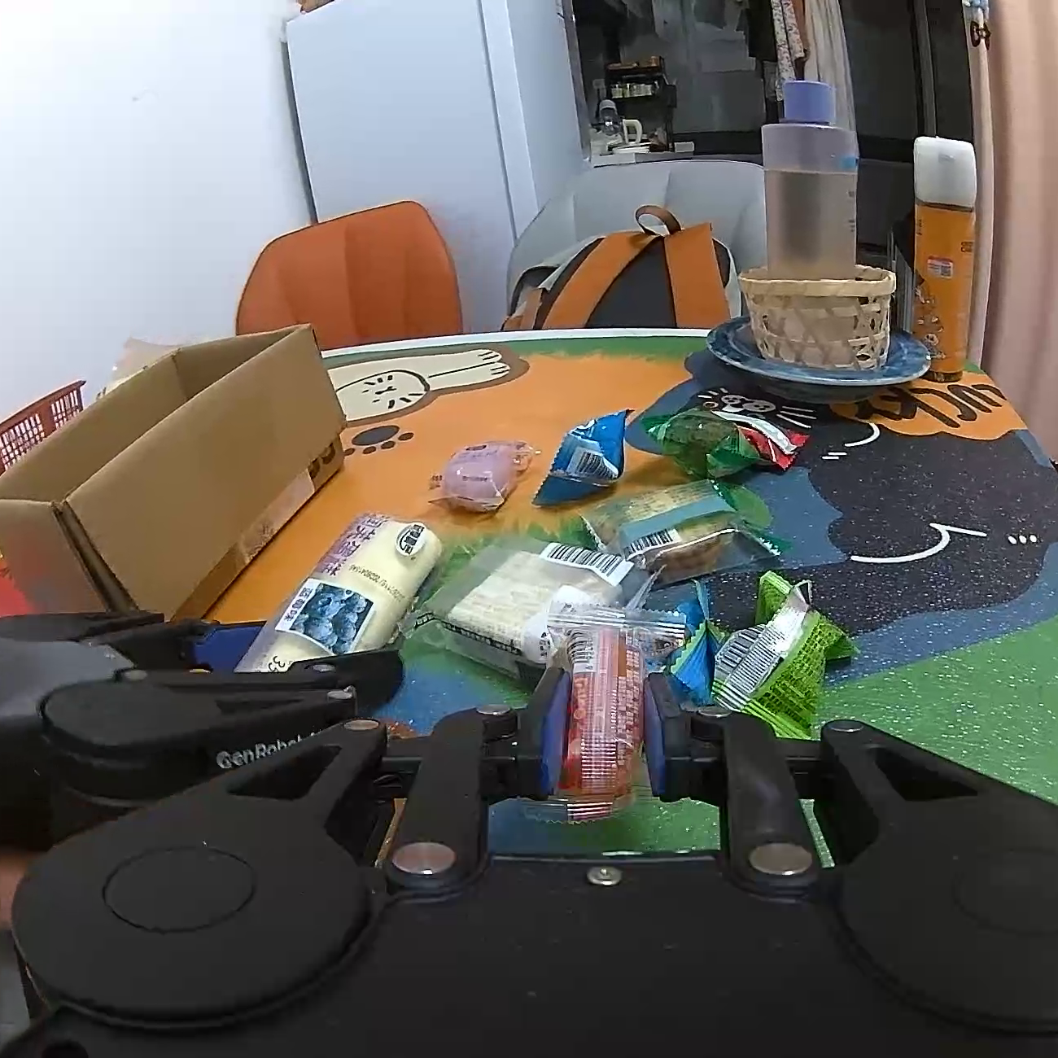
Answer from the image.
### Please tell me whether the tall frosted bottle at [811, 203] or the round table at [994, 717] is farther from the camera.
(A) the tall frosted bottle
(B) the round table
A

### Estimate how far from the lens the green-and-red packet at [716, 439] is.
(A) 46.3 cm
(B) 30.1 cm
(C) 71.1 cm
B

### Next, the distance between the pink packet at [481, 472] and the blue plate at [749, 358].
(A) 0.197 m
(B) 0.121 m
A

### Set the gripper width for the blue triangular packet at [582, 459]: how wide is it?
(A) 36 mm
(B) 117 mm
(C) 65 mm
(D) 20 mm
A

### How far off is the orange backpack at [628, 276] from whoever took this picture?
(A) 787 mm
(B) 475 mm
A

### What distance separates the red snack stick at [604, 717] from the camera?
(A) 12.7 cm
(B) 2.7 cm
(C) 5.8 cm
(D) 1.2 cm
A

